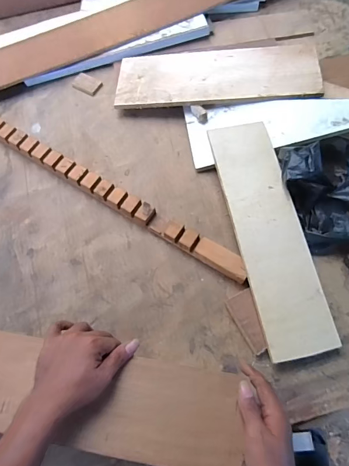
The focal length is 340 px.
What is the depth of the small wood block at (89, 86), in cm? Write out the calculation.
Endpoints: (74, 78), (99, 89)
Physical span: about 6.8 cm
Span in pixels = sqrt((99 - 74)^2 + (89 - 78)^2) = 27 px
Depth = focal length * physical span / span in pixels = 340 * 6.8 / 27 = 85.6 cm
